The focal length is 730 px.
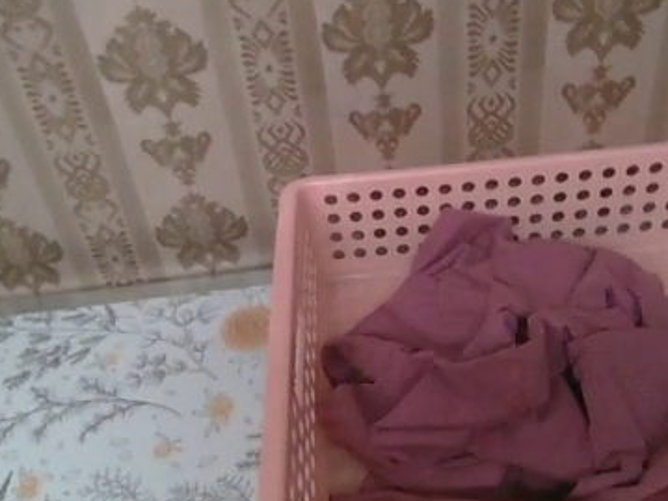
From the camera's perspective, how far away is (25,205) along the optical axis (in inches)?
20.17

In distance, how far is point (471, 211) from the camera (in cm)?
46.7

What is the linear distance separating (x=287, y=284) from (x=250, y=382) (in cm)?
9.1

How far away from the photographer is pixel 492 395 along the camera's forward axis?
0.358 m

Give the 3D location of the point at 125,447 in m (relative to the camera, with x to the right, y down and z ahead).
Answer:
(-0.123, 0.116, 0.425)

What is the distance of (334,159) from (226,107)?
8.2cm

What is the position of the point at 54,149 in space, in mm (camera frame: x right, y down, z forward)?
(-188, -68, 485)

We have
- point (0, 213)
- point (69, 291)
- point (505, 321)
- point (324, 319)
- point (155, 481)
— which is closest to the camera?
point (505, 321)

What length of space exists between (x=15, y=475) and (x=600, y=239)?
396 millimetres

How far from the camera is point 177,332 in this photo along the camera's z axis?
0.493 metres

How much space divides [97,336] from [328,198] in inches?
7.36

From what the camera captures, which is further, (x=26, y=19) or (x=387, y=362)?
(x=26, y=19)

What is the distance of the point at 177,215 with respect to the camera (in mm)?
524

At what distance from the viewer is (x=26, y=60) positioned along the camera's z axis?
1.456 ft

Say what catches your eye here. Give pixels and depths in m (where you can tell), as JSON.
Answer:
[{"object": "crumpled maroon t-shirt", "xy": [538, 384], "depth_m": 0.351}, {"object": "pink basket", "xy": [300, 356]}]

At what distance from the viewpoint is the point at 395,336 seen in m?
0.428

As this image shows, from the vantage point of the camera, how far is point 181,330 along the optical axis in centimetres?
49.3

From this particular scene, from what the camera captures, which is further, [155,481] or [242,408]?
[242,408]
